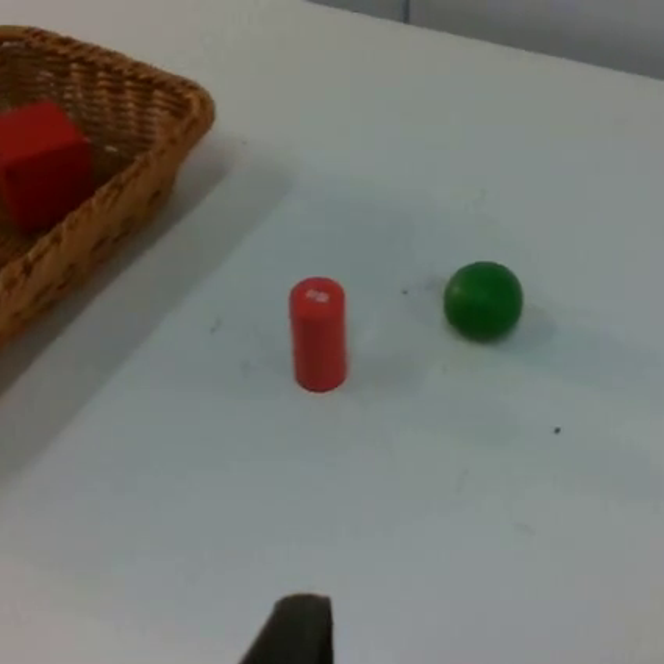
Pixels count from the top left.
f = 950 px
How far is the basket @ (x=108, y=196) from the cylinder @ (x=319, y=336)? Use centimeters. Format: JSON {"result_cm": 15.3}
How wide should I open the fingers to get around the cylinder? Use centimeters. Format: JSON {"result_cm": 2.8}
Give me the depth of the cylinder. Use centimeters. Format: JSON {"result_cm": 47.8}
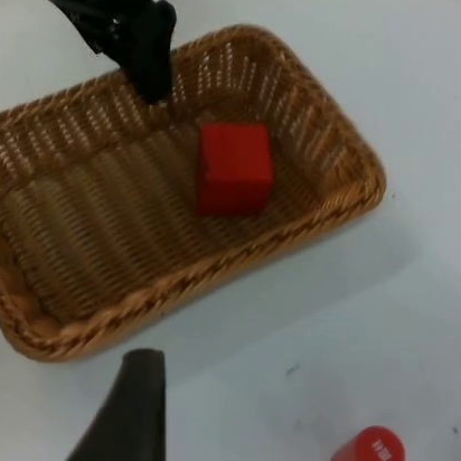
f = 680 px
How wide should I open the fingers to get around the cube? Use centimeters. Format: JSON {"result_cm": 5.3}
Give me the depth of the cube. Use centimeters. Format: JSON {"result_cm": 48.8}
